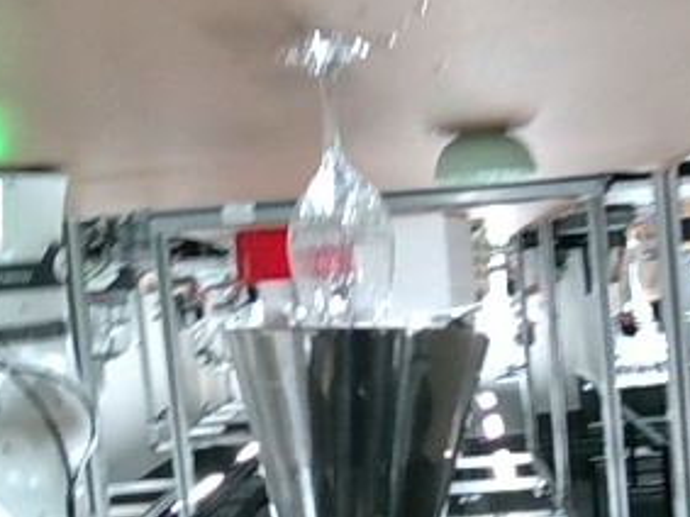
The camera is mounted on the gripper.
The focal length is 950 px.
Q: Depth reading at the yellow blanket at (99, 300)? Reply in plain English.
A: There isn't a yellow blanket in this view.
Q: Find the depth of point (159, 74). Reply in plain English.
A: The depth is 74.1 cm.
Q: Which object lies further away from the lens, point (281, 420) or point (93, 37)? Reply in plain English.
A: Point (93, 37), I'd say.
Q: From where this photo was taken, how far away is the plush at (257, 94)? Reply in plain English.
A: I'd need a view that shows the plush, and this one doesn't.
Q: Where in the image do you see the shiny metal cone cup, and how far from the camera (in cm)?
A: (357, 425), 12.7 cm
